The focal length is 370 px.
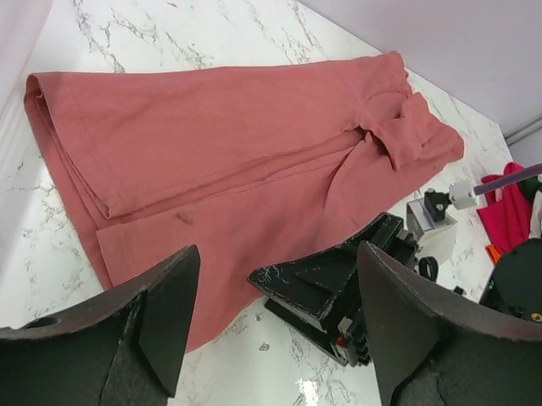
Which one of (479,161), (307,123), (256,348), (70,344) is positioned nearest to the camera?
(70,344)

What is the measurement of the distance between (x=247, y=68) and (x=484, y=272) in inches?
18.65

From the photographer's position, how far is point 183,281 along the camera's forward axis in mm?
127

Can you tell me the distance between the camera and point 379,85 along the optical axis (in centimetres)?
61.0

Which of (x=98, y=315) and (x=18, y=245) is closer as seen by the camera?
(x=98, y=315)

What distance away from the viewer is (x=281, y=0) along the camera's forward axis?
59.7 cm

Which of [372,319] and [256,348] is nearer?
[372,319]

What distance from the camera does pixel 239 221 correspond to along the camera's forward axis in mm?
361

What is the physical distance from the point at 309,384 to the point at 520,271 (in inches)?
8.44

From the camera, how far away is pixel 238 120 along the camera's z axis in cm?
42.2

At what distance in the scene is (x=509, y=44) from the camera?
2.293 feet

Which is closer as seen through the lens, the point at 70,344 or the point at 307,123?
the point at 70,344

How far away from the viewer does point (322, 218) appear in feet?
1.385

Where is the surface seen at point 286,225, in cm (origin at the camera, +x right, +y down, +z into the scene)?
(1.7, 2.4, 38.9)

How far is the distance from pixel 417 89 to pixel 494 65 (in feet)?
0.590

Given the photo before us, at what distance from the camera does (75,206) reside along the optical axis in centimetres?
28.7

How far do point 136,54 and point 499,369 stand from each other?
1.377ft

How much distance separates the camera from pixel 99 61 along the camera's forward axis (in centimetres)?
35.8

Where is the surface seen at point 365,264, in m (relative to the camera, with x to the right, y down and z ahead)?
(0.036, 0.024, 0.137)

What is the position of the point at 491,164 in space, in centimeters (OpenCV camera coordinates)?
(47.3, -8.3, 76.2)

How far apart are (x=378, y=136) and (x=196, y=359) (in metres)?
0.388

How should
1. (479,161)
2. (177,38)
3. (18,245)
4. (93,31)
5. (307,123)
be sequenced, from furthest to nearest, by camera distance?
(479,161), (307,123), (177,38), (93,31), (18,245)

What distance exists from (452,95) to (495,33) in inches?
6.20
